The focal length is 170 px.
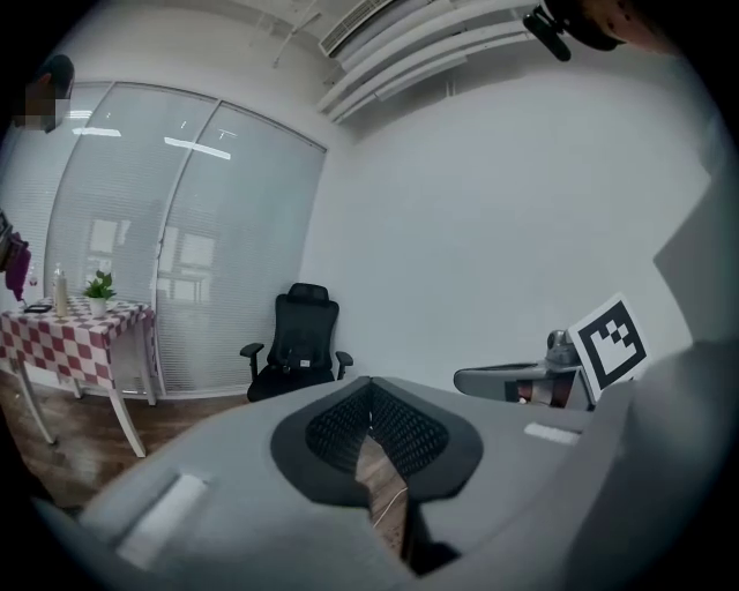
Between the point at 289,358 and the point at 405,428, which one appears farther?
the point at 289,358

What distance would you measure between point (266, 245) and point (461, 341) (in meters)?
1.515

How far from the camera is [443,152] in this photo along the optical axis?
93.0 cm

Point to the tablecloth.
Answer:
[69,341]

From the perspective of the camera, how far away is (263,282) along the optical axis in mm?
1289

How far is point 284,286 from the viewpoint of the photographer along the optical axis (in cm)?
142.0

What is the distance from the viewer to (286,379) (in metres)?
1.026

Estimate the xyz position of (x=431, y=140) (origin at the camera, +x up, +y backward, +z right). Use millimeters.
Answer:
(1129, -990, 450)

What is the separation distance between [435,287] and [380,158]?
1.241 m

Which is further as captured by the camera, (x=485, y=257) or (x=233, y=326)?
(x=233, y=326)

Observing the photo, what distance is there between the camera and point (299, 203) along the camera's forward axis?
1385 millimetres

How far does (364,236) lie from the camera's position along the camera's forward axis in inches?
52.63

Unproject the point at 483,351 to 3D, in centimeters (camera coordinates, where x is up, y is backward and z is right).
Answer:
(-28.3, -74.7, 55.7)

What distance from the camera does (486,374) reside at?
140 millimetres

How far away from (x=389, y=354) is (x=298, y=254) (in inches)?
44.67

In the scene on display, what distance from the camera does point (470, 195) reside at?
827 millimetres

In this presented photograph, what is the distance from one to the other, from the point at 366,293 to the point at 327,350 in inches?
22.07

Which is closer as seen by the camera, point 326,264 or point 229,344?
point 229,344
